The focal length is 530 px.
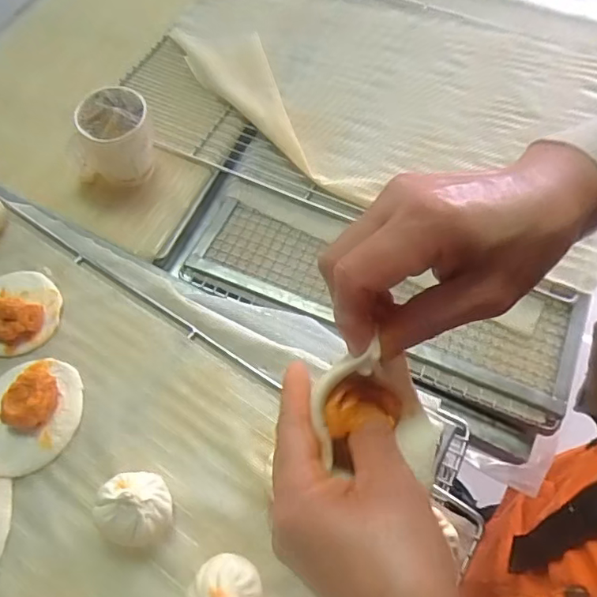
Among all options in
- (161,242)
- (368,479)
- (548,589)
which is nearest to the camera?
(368,479)

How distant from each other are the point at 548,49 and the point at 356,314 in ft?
2.180

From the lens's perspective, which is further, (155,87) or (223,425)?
(155,87)

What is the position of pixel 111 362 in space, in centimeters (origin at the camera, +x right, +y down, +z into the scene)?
(-16.8, 5.7, 47.8)

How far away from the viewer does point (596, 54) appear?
710mm

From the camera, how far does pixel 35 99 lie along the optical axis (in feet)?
2.306

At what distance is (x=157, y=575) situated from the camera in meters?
0.396

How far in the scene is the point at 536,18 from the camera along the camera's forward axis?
29.24 inches

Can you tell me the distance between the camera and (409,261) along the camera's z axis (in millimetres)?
219

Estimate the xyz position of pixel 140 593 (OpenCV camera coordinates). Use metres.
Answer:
(-0.116, 0.216, 0.391)

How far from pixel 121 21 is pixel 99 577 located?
698 mm

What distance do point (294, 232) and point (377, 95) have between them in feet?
0.757

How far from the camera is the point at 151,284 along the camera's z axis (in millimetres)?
525

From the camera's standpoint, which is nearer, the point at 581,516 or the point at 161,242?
the point at 581,516

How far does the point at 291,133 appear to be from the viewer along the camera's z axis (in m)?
0.615

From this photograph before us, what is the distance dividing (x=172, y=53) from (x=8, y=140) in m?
0.233

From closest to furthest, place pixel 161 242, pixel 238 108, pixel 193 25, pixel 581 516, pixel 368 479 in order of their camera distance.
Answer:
pixel 368 479
pixel 581 516
pixel 161 242
pixel 238 108
pixel 193 25

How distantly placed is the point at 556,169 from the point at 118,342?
15.27 inches

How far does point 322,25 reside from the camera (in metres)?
0.736

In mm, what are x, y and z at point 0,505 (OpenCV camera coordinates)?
(-232, 162, 415)

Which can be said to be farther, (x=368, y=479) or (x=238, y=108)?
(x=238, y=108)

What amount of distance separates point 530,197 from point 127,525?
13.28 inches

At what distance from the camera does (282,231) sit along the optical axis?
580 mm
